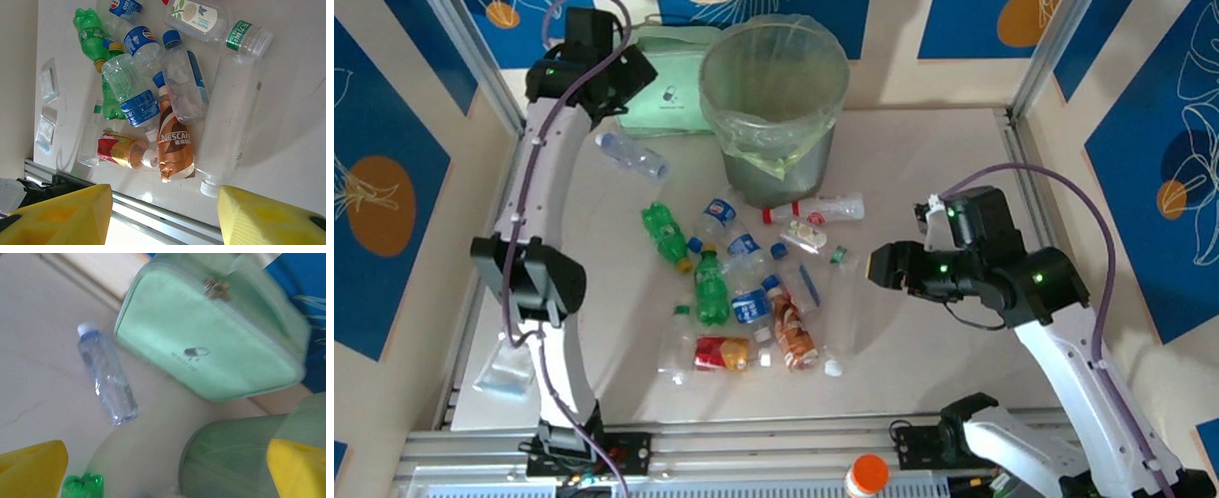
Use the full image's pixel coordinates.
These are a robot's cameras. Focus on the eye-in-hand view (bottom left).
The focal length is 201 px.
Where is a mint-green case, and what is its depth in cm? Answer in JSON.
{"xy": [203, 350], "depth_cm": 28.6}
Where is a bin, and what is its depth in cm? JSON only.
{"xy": [229, 462], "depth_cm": 26.3}
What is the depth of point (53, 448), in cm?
8.5
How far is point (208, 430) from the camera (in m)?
0.383
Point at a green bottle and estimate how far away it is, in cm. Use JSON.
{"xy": [81, 486], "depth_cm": 27.9}
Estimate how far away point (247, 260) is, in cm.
23.9
